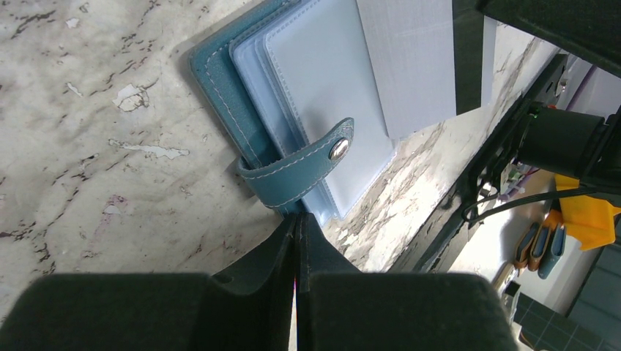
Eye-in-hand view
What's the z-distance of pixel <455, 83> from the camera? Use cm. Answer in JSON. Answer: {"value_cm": 14.7}
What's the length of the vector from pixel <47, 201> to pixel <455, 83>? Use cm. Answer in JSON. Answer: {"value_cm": 16.0}
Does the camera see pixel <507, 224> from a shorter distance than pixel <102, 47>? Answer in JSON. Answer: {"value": false}
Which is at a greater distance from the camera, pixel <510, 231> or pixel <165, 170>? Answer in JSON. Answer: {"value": "pixel <510, 231>"}
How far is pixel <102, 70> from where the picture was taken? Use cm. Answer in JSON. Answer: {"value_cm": 8.4}
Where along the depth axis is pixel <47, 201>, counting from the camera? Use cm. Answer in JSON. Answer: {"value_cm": 8.6}
